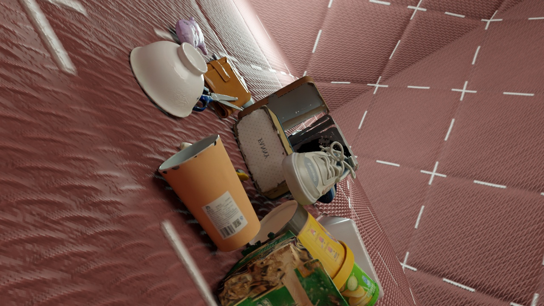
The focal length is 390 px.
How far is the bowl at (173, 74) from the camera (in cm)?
55.0
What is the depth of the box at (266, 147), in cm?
74.5
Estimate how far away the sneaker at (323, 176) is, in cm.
68.3
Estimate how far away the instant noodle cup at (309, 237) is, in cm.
56.1
